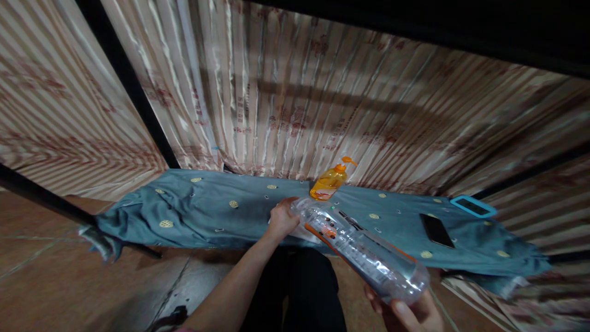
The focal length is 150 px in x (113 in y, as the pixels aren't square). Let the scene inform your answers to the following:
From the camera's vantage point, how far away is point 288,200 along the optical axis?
0.378 metres

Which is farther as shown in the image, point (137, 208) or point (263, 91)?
point (263, 91)

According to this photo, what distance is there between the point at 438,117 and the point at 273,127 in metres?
0.977

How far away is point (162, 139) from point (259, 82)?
1.812ft

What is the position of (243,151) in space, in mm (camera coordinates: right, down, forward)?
(-312, -160, 992)

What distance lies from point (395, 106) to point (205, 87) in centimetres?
96.8

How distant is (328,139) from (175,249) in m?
1.137

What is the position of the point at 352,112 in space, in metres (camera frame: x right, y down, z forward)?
(0.331, -0.400, 0.784)

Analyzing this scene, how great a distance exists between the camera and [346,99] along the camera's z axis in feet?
2.448

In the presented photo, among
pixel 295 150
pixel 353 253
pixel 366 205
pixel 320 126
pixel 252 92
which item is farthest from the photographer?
pixel 295 150

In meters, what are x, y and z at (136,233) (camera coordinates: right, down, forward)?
(-0.428, 0.234, 0.412)

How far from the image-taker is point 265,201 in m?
0.569

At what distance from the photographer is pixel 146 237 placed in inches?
16.24

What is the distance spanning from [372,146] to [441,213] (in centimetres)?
55.0

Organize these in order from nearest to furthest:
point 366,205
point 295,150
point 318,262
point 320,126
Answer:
point 318,262 → point 366,205 → point 320,126 → point 295,150

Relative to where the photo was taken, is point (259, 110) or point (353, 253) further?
point (259, 110)

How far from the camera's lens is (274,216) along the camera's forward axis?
346 millimetres

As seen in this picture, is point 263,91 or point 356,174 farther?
point 356,174

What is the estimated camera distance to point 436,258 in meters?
0.498

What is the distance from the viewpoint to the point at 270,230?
1.079ft

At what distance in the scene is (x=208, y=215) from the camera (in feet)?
1.576

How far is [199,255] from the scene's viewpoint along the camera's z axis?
0.728 metres

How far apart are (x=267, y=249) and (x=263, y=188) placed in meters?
0.363
